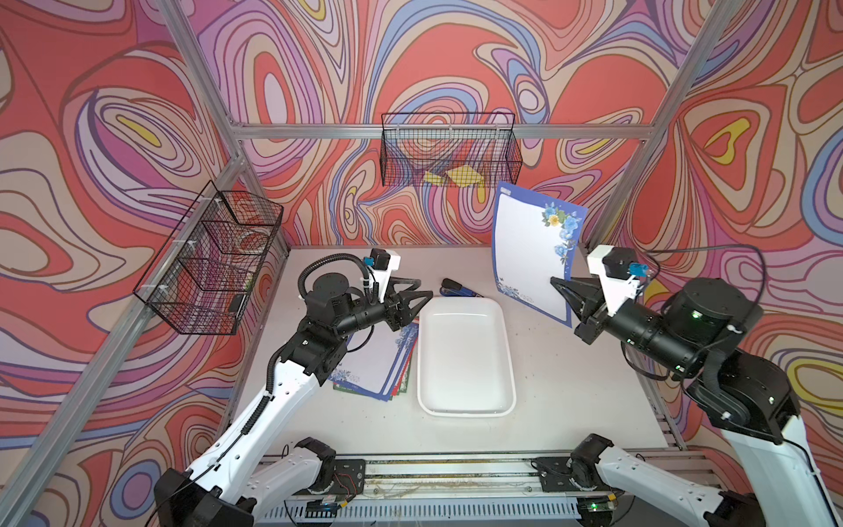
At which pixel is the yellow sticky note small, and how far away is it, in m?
(437, 181), 0.851 m
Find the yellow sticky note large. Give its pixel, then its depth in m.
(464, 176), 0.925 m
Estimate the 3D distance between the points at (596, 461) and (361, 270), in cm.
58.9
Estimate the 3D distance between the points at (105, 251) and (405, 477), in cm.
75.7
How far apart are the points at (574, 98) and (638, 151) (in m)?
0.28
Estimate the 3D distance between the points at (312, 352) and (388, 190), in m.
0.71
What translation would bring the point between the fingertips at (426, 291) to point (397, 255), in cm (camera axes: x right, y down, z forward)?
-5.3, -6.7, -7.9
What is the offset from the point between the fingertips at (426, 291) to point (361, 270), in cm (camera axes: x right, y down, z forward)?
-11.0, -3.9, -10.7
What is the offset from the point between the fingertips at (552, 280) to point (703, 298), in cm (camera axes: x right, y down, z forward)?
9.3, 1.8, -17.7
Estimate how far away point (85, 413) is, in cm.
50.2
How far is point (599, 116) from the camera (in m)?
0.91
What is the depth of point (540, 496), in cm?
72.8
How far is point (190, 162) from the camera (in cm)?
77.4
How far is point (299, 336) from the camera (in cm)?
54.3
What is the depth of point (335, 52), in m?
0.79
